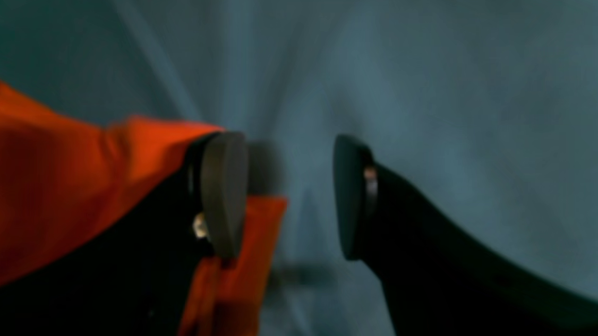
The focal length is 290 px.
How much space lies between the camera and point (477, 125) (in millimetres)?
141

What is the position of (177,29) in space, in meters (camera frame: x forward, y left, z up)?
(0.169, 0.072, 0.082)

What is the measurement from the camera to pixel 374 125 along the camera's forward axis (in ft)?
0.489

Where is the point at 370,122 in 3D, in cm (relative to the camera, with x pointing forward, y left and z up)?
(15.0, -3.6, 2.3)

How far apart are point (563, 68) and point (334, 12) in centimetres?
11.0

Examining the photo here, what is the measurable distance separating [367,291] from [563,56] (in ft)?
0.470

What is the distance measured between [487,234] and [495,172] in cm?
2.9

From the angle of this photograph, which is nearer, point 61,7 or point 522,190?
point 522,190

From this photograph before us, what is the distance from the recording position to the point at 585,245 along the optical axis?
13.2 cm

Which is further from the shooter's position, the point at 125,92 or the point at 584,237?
the point at 125,92

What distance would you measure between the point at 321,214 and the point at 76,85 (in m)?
0.173

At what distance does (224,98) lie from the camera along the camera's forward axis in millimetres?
162

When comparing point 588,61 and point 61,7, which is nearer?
point 588,61

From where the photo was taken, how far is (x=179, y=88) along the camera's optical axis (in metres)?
0.167

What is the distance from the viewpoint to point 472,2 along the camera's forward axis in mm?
145

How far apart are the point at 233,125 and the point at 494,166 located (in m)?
0.131

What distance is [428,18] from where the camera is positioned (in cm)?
14.8

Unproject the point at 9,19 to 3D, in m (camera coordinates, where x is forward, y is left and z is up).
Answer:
(0.190, 0.201, 0.103)

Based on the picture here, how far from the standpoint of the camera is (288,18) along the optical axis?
0.523 ft

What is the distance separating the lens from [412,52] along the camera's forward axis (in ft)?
0.487

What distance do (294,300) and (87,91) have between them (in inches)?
6.99
